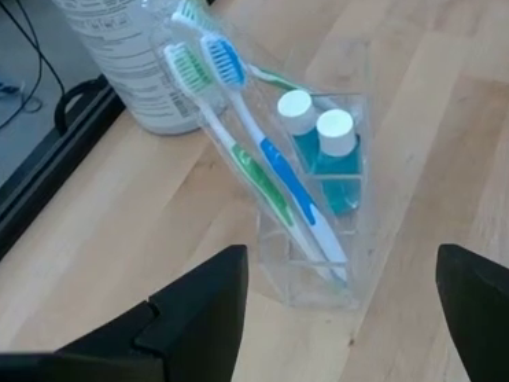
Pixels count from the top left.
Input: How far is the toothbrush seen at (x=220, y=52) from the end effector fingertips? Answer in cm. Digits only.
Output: 16.1
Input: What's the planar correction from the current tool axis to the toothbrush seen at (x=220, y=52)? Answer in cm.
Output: left: 5.2, up: 3.9
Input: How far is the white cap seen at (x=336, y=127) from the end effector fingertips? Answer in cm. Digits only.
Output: 16.5
